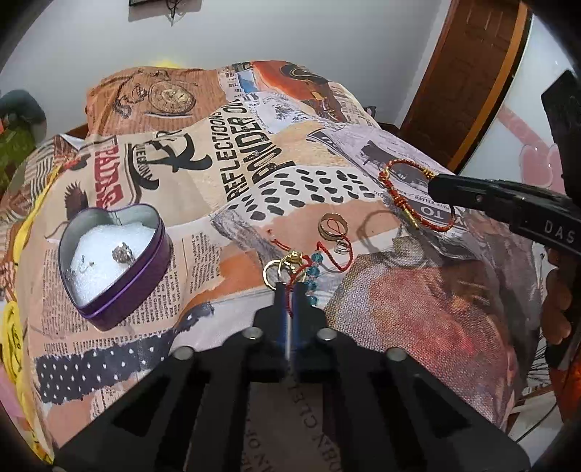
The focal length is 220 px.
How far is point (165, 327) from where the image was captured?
0.410ft

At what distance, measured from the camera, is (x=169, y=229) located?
0.182 m

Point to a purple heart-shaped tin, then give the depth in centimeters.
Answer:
[120,268], 11.9 centimeters

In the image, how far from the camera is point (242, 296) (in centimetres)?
11.7

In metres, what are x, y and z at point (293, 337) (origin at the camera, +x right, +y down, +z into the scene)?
(0.001, 0.042, 0.084)

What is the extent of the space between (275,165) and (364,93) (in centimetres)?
187.4

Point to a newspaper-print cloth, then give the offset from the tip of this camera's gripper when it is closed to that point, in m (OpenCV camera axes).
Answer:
(290, 145), offset (0.000, -0.131, 0.097)

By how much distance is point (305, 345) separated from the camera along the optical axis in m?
0.079

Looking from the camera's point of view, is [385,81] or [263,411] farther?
[385,81]

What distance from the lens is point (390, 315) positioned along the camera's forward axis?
114mm

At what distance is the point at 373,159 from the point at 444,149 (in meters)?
1.835

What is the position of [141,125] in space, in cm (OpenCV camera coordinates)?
(-31.6, -23.1, 35.1)

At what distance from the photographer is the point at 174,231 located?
0.595 feet

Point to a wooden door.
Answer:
(472, 73)

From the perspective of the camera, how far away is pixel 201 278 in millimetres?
131

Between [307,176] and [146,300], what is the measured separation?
0.166 metres

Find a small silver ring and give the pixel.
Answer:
(341, 249)

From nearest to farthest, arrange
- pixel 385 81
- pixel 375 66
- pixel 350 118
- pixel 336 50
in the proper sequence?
pixel 350 118, pixel 336 50, pixel 375 66, pixel 385 81

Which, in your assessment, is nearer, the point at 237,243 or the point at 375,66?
the point at 237,243

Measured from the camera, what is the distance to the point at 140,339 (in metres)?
0.114

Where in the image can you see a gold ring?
(332, 225)

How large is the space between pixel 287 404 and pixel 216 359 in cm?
4.1
